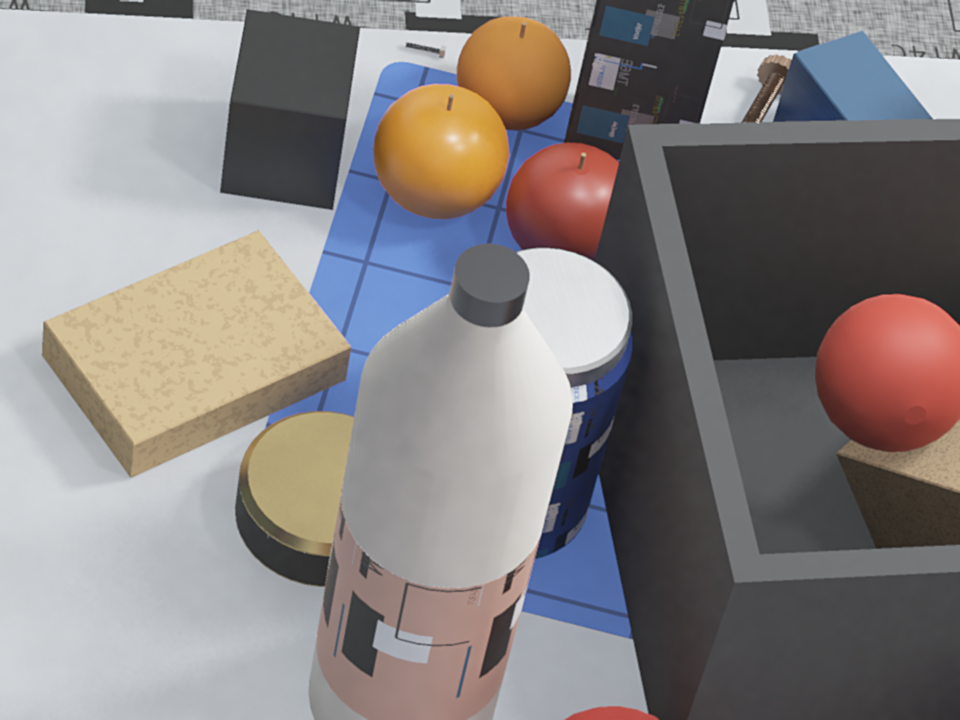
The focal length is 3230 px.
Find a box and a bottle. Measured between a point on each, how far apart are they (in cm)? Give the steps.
Box: at (289, 109), depth ≈ 163.4 cm
Bottle: at (441, 504), depth ≈ 131.9 cm
Difference across the image ≈ 20.2 cm
Depth difference = 163.4 - 131.9 = 31.5 cm
Total distance = sqrt(difference across the image^2 + depth difference^2) = sqrt(20.2^2 + 31.5^2) = 37.4 cm
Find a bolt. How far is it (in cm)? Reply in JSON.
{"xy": [770, 87], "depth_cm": 176.7}
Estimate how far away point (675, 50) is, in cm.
162.6
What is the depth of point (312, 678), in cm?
149.1
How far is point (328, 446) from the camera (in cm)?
155.2
